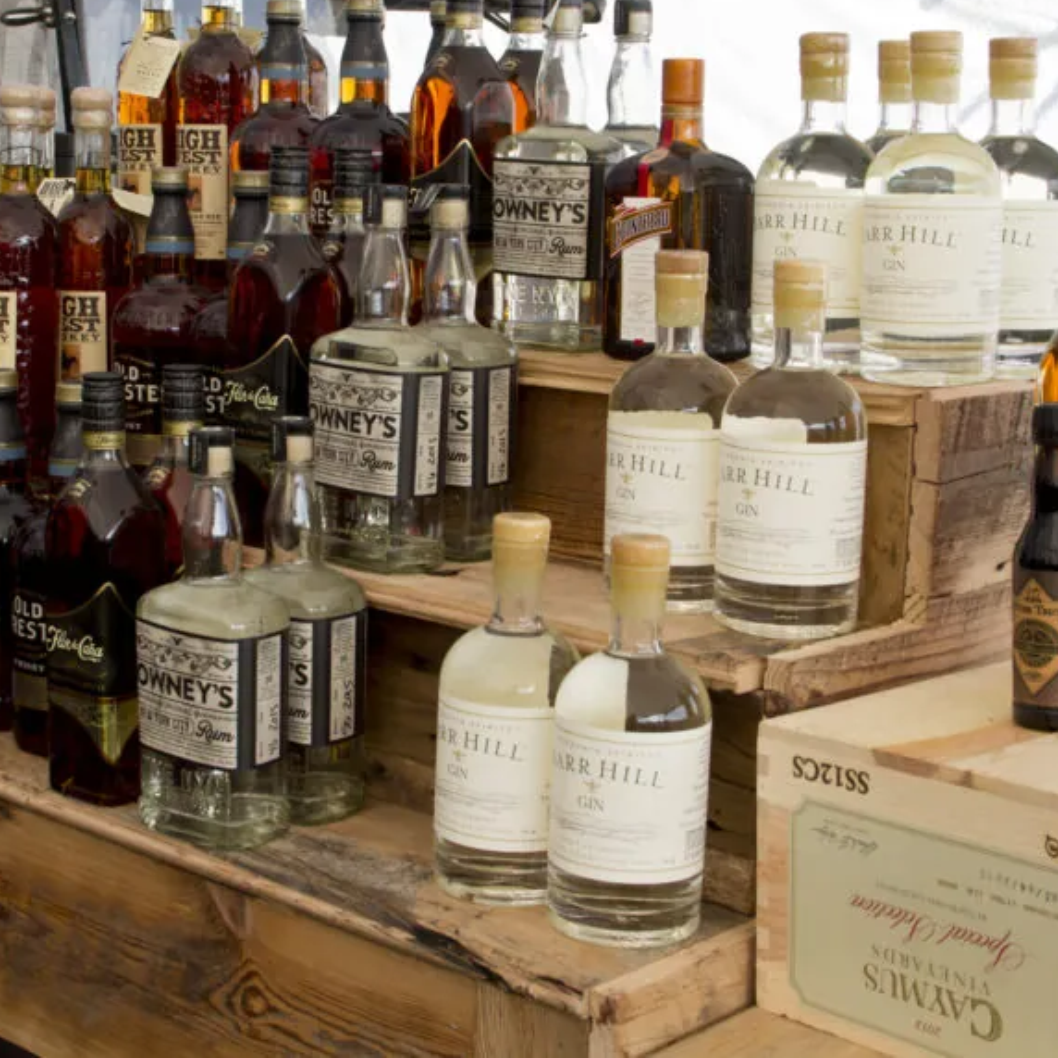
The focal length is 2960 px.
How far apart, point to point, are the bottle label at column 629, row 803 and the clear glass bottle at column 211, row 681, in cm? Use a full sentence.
The straight-line distance between the bottle label at column 629, row 803 and the clear glass bottle at column 211, row 681 is 28 centimeters.
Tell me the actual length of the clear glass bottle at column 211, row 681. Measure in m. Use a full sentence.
Physically, the clear glass bottle at column 211, row 681 is about 0.26 meters in length.
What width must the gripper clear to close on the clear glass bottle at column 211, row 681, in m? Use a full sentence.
The clear glass bottle at column 211, row 681 is roughly 0.09 meters across.
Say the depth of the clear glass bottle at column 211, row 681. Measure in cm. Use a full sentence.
The clear glass bottle at column 211, row 681 has a depth from the camera of 178 centimeters.
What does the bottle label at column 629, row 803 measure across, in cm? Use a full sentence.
A grasp on the bottle label at column 629, row 803 requires a jaw opening of about 9 centimeters.
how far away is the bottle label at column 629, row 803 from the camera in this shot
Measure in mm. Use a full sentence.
The camera sees the bottle label at column 629, row 803 at a depth of 1646 millimeters.
